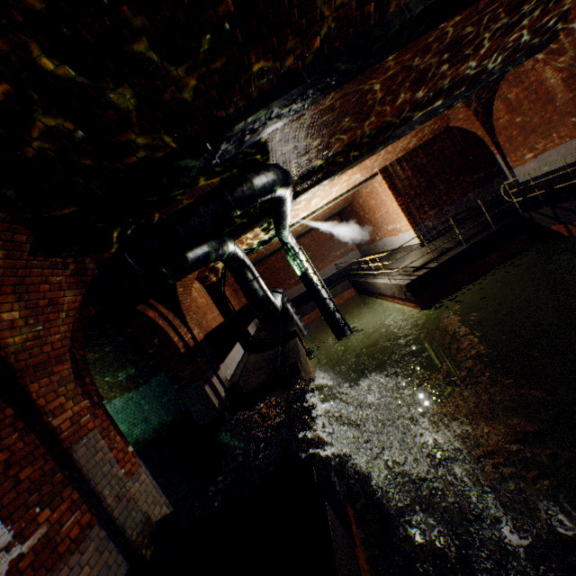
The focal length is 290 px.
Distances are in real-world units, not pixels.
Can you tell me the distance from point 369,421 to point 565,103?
13.6 meters

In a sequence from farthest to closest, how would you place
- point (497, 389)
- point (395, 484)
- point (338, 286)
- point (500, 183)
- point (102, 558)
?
point (338, 286) > point (500, 183) > point (497, 389) > point (395, 484) > point (102, 558)

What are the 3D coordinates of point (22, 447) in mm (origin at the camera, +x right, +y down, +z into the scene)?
(-2828, 1699, 3062)

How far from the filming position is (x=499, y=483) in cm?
789

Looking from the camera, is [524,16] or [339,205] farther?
[339,205]

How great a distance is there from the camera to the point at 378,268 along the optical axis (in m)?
16.6

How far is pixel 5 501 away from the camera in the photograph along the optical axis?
8.87 ft

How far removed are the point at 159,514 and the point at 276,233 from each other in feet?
32.1

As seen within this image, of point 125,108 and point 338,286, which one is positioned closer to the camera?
point 125,108

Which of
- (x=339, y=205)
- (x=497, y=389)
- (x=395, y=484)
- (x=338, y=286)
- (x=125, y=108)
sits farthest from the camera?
(x=338, y=286)

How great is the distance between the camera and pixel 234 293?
17.9 m

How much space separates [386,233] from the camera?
1589 cm

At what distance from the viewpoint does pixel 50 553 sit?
279 cm

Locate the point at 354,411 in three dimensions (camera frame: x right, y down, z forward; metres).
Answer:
(3.13, 5.86, 13.64)

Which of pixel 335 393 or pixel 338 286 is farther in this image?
pixel 338 286

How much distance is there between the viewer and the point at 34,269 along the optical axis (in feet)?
10.7

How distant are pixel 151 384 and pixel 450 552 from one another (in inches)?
336

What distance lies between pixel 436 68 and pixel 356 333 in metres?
16.9

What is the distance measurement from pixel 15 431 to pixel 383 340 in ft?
61.4

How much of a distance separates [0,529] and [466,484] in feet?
32.9

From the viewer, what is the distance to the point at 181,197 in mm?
4918

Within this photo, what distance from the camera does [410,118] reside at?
778cm

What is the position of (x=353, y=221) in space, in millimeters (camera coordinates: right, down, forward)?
(4549, -4612, 20078)
